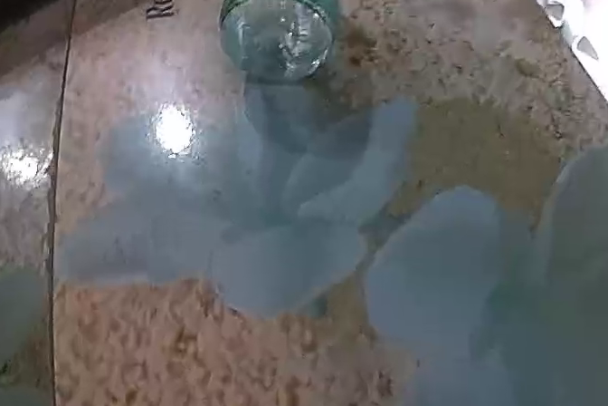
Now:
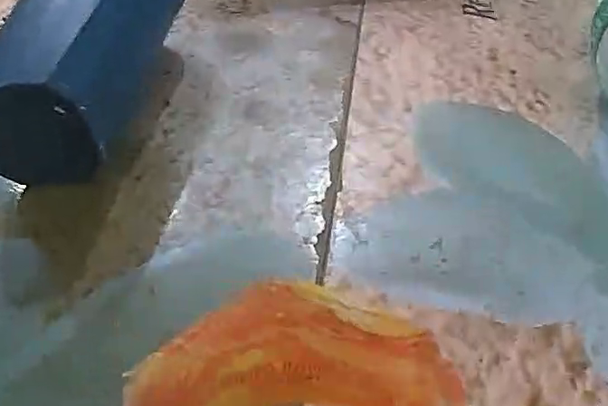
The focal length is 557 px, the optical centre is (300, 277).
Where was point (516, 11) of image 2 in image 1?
out of view
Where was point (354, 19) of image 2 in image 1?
[62, 60]
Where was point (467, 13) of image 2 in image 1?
[149, 17]
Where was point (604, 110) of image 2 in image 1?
[249, 78]
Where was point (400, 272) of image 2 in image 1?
[98, 268]
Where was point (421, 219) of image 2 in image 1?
[105, 228]
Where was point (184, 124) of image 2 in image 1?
out of view
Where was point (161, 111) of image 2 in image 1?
out of view
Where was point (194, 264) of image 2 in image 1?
out of view
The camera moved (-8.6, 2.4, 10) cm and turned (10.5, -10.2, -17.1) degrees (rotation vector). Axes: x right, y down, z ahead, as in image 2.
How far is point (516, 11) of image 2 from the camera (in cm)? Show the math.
Match in image 1: out of view, so can't triangulate
Depth ≈ 28.2 cm
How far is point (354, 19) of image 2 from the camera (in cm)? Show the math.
Match in image 1: (62, 60)
Lens distortion: too large to triangulate
Depth ≈ 27.5 cm
